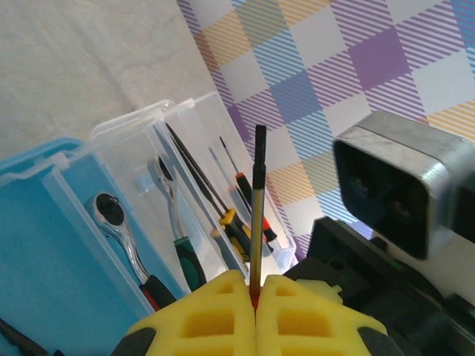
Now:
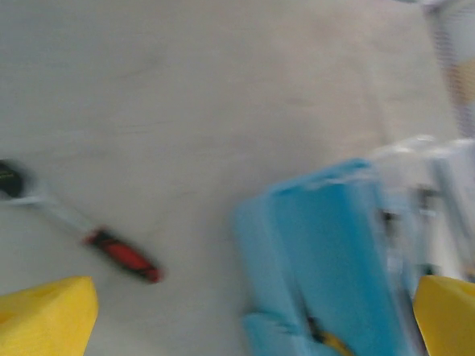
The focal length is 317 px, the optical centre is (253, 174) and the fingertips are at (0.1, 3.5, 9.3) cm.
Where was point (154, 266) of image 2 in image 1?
out of view
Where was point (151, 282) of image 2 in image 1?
out of view
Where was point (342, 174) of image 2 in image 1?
[32, 165]
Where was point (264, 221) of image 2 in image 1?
out of view
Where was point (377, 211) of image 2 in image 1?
[98, 197]
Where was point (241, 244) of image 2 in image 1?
out of view
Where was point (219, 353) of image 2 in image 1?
out of view
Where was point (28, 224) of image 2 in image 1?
out of view
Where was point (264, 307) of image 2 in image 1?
out of view
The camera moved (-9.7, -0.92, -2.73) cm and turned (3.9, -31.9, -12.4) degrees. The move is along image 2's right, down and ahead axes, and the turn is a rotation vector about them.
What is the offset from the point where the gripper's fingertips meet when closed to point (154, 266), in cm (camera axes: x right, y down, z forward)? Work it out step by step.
In image 1: out of view, so can't triangulate
Estimated depth ~ 26.1 cm
Right of the camera = (x - centre x) * depth / focal length = (154 - 253) * 26.1 / 317 = -8.2 cm
Down from the camera = (y - centre y) * depth / focal length = (266 - 174) * 26.1 / 317 = 7.6 cm
Offset = (right, down, depth) - fingertips = (-8.2, 7.6, 26.1) - (0.1, 3.5, 9.3) = (-8.3, 4.1, 16.8) cm
Between the fingers? no
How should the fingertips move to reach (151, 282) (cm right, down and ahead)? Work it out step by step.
In image 1: out of view, so can't triangulate
Estimated depth ~ 26.0 cm
Right of the camera = (x - centre x) * depth / focal length = (151 - 253) * 26.0 / 317 = -8.4 cm
Down from the camera = (y - centre y) * depth / focal length = (282 - 174) * 26.0 / 317 = 8.9 cm
Offset = (right, down, depth) - fingertips = (-8.4, 8.9, 26.0) - (0.1, 3.5, 9.3) = (-8.5, 5.4, 16.7) cm
Between the fingers? no
